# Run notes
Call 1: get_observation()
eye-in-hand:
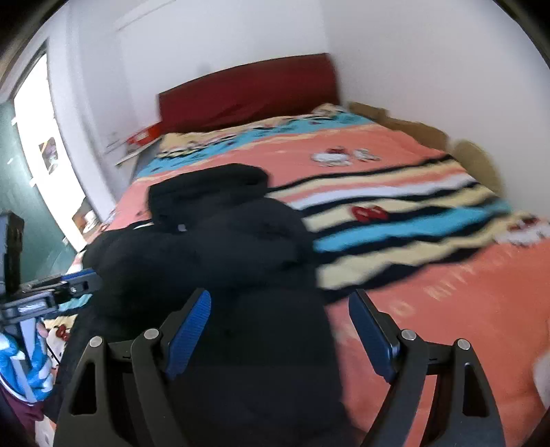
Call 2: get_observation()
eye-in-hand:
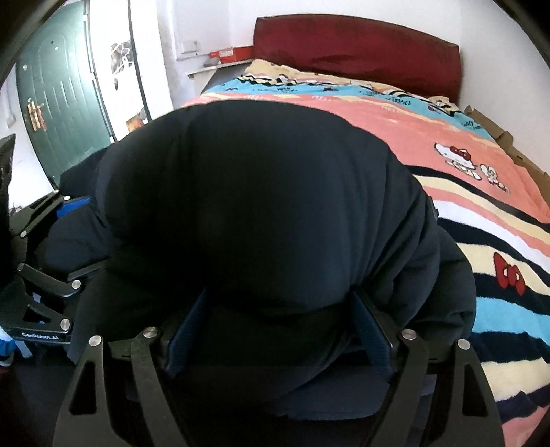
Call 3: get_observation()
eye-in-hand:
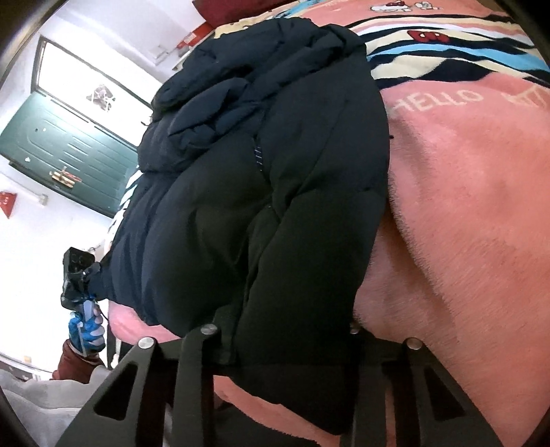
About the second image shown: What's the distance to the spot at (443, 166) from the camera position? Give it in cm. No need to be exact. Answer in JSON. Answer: {"value_cm": 36}
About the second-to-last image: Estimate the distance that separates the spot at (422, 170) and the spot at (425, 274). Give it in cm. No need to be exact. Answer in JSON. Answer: {"value_cm": 34}
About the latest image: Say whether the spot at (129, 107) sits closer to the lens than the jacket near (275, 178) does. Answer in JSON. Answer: {"value": false}
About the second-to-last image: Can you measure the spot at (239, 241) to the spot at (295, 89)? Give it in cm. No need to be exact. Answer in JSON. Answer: {"value_cm": 101}
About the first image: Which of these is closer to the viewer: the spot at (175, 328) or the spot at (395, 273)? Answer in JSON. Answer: {"value": "spot at (175, 328)"}
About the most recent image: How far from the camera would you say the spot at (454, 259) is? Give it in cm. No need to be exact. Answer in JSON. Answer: {"value_cm": 7}
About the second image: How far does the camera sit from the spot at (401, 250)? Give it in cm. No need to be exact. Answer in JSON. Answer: {"value_cm": 10}
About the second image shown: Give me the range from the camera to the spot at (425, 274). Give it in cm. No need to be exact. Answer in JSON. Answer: {"value_cm": 10}
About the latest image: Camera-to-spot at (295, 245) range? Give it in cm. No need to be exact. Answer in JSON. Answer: {"value_cm": 9}
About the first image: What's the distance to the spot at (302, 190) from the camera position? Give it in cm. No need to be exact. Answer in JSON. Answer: {"value_cm": 58}
